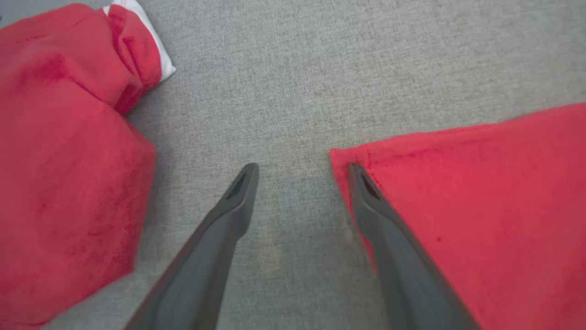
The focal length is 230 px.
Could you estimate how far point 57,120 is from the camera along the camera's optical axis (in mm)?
83

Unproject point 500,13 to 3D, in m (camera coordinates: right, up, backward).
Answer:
(0.111, 0.077, -0.113)

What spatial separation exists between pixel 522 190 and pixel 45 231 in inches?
7.78

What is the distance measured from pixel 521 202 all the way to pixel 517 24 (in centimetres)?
9.3

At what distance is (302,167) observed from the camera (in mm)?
114

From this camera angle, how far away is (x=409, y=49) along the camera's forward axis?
0.12 metres

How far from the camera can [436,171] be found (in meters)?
0.11

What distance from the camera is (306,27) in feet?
0.41

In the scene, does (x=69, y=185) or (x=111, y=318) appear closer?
(x=69, y=185)

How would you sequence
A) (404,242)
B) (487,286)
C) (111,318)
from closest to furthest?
1. (404,242)
2. (487,286)
3. (111,318)

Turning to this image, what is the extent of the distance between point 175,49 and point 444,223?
17.5 cm

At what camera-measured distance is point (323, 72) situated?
120 mm

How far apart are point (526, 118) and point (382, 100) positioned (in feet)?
0.23

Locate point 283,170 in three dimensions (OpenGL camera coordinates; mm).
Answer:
(-5, -7, -115)

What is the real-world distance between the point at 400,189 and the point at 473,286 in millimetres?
54

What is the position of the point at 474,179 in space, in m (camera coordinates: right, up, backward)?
(0.086, -0.010, -0.103)

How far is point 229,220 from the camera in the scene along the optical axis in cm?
7.5

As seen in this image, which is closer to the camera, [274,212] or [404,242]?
[404,242]

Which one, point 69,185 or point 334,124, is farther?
point 334,124

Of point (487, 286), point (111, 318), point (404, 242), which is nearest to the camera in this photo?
point (404, 242)

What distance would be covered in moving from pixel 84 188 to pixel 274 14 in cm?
12.7

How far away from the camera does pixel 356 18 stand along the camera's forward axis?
122mm

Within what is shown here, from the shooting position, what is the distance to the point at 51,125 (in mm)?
82
